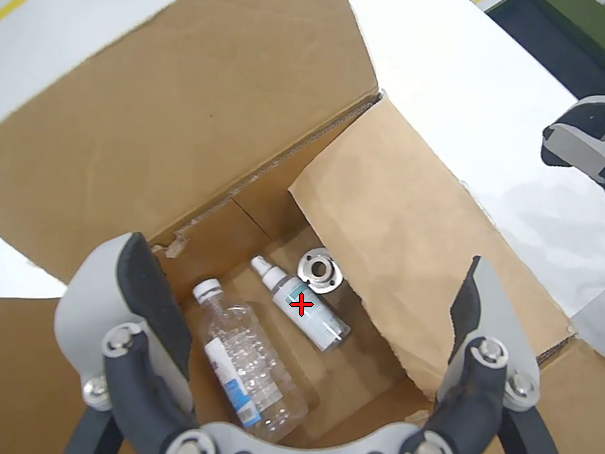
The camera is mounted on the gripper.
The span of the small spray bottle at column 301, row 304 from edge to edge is 1.6 inches.
